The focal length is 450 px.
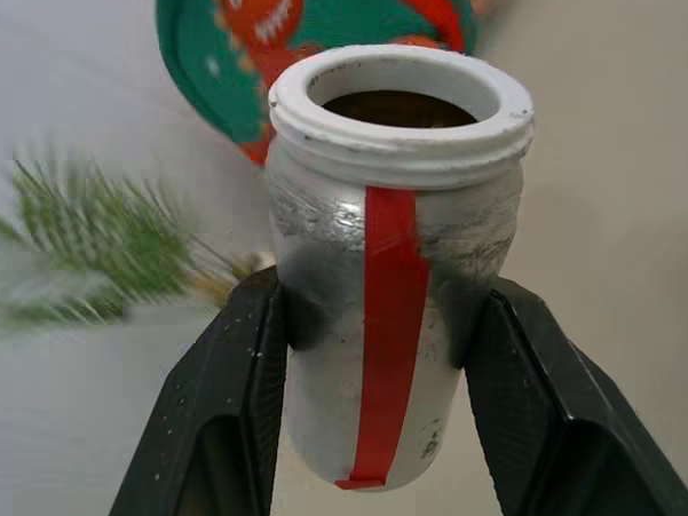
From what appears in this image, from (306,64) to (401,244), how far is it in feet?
0.120

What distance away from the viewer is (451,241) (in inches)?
2.59

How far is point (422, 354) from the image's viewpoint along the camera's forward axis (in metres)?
0.079

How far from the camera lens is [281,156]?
71 mm

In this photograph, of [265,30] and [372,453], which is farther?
[265,30]

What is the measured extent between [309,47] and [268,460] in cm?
34.4

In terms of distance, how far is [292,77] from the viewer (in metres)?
0.073

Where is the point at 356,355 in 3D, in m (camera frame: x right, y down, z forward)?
(0.002, 0.017, 0.079)

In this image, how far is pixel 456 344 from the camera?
0.083 meters

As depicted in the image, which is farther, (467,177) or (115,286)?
(115,286)

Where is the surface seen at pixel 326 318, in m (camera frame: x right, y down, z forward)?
(-0.003, 0.010, 0.077)

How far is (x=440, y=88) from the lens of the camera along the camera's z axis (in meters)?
0.081

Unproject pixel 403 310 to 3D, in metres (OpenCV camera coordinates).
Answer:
(0.009, 0.008, 0.072)

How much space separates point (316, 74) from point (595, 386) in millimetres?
64

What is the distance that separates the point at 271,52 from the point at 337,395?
1.170 feet

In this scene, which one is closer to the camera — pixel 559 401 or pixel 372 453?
pixel 559 401

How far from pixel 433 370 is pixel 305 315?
0.026m

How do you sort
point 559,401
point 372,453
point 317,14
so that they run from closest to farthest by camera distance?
point 559,401 < point 372,453 < point 317,14

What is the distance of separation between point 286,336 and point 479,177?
0.157 feet

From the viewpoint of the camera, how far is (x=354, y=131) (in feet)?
0.196

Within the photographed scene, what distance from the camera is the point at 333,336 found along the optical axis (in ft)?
0.257

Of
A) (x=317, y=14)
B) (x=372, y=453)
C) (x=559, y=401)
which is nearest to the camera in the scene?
(x=559, y=401)

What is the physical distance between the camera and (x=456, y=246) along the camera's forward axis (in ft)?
0.218
